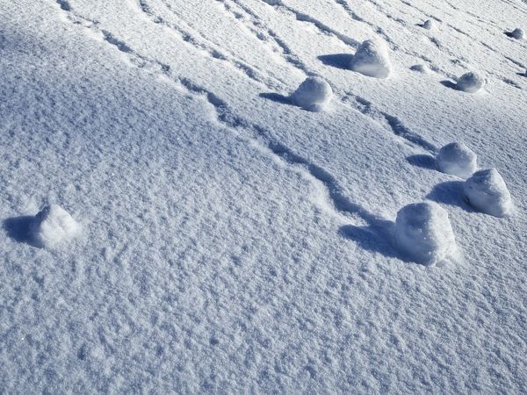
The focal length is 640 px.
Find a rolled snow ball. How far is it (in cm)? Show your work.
Location: (424, 233)
Opposite edges: (405, 206), (444, 260)
Span in the image = √((444 − 405)² + (260 − 206)²) = 67 px
Actual span ≈ 16.0 cm
Distance = focal length × actual span / span in the image = 640 × 16.0 / 67 = 152.8 cm
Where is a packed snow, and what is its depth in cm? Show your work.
Location: (488, 192)
Opposite edges: (472, 175), (508, 213)
Span in the image = √((508 − 472)² + (213 − 175)²) = 52 px
Actual span ≈ 14.0 cm
Distance = focal length × actual span / span in the image = 640 × 14.0 / 52 = 172.3 cm
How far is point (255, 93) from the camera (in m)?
2.139
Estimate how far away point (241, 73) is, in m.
2.264
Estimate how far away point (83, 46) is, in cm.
219.1
